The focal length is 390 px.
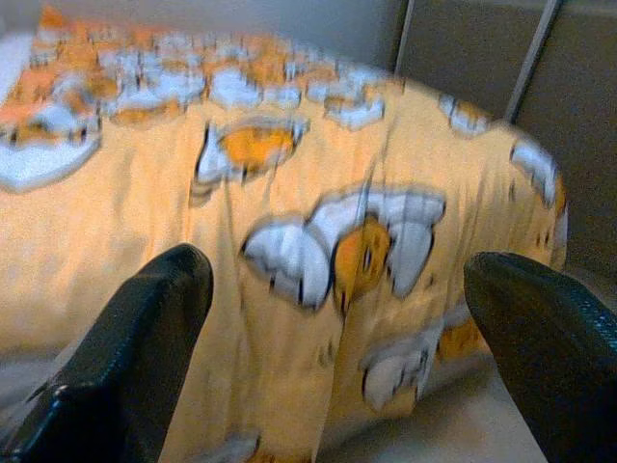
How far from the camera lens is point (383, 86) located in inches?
35.72

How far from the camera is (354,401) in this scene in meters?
0.62

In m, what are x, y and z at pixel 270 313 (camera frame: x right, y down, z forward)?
(-0.045, 0.098, 0.451)

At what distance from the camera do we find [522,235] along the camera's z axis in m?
0.68

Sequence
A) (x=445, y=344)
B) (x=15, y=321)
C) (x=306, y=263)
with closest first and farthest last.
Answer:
(x=15, y=321) < (x=306, y=263) < (x=445, y=344)

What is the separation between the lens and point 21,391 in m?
0.37

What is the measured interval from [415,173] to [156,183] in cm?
36.4

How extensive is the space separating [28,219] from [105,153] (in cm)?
13.9

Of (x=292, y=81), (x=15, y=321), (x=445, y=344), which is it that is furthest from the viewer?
(x=292, y=81)

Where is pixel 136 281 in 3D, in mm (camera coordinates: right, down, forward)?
(-34, 10, 77)

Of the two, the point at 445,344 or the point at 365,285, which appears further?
the point at 445,344

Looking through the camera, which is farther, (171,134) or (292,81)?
(292,81)

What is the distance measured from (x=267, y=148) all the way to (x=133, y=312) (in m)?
0.52

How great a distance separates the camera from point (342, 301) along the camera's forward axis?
48.3 centimetres

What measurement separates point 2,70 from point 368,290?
0.88 metres

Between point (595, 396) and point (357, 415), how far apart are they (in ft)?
2.12

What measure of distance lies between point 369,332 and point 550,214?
1.344 feet

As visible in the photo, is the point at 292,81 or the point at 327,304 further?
the point at 292,81

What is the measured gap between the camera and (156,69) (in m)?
0.88

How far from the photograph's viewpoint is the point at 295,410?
49.9 centimetres

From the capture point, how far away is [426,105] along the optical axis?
820mm

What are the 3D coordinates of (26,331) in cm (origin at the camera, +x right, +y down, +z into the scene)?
(-25.7, 9.3, 35.4)

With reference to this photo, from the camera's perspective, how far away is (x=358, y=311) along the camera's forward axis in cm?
52.3
